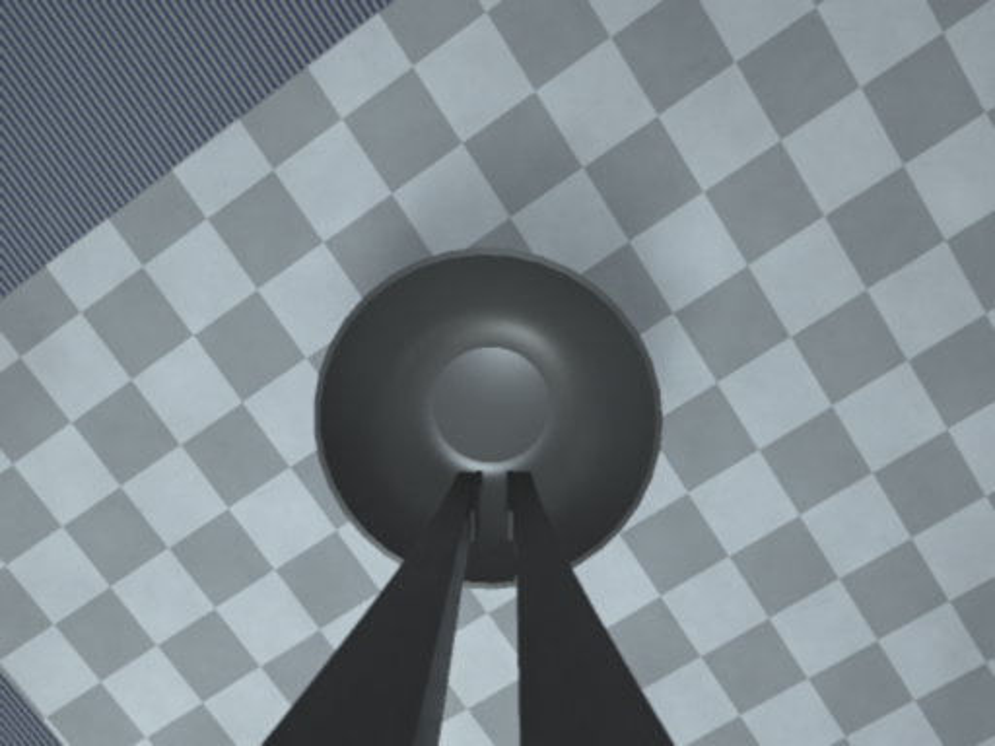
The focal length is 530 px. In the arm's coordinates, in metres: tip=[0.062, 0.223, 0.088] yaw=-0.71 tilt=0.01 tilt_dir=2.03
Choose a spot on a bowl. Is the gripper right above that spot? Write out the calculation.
Bowl: pixel (488, 403)
Going straight down, the gripper lands at: (502, 410)
Error right in the picture ≈ -0.007 m
Error up in the picture ≈ 0.005 m
Picture right, in the arm's axes = (cos(yaw), sin(yaw)) = (cos(-0.71), sin(-0.71)) = (0.758, -0.652)
Picture up, in the arm's axes = (-sin(yaw), cos(yaw)) = (0.652, 0.758)
Move = error right · picture right + error up · picture up = -0.007 · (0.758, -0.652) + 0.005 · (0.652, 0.758) = (-0.002, 0.008) m
New position = tip + move = (0.062, 0.223) + (-0.002, 0.008) = (0.060, 0.231) m
Length of the move = √((-0.002)² + 0.008²) = 0.008 m
Lined up (within 0.02 m)? 0.008 < 0.02, so yes
